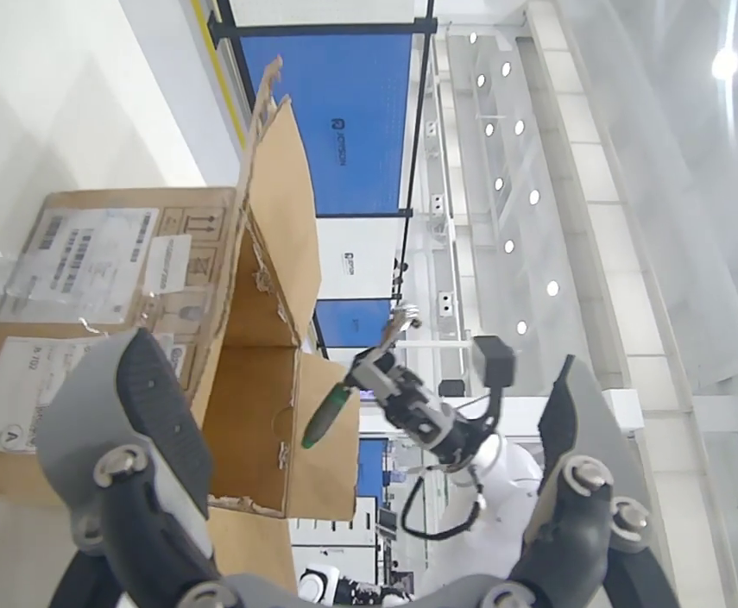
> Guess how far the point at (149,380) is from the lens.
9.5 cm.
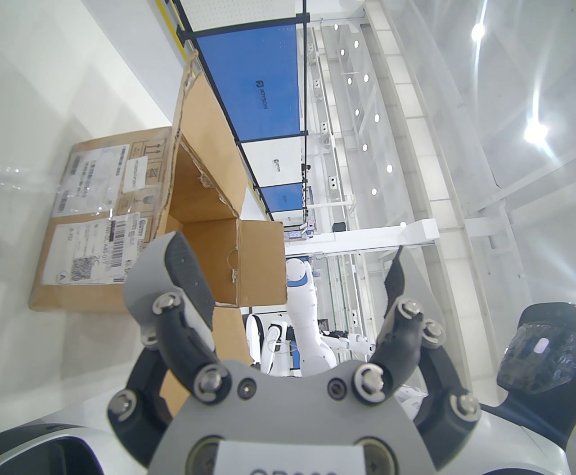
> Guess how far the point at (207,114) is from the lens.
36.5 cm.
